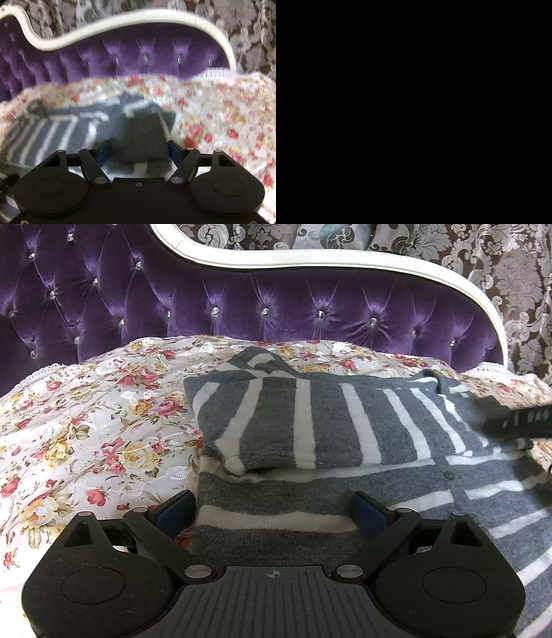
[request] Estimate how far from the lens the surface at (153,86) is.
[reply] 27.6 cm
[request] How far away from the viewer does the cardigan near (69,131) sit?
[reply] 16.6 cm
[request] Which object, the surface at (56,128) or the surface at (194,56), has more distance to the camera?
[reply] the surface at (194,56)
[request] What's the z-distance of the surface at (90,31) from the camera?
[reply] 30.8 cm
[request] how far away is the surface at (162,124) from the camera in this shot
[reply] 16.4 cm
